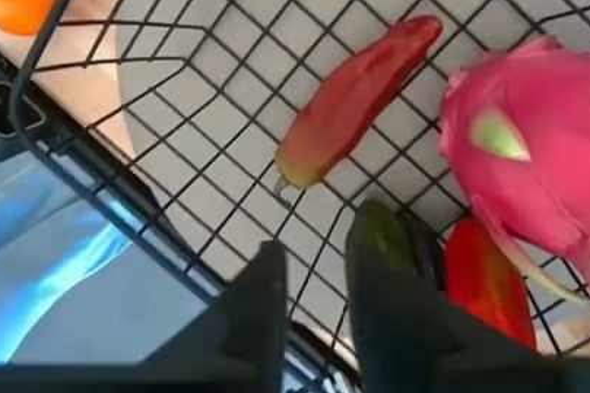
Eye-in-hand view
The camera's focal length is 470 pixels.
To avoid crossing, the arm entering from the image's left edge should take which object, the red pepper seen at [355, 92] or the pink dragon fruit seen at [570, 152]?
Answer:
the red pepper
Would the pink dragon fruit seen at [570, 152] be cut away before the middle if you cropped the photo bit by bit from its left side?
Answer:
no
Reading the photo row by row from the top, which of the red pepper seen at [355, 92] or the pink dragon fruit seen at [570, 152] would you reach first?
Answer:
the red pepper
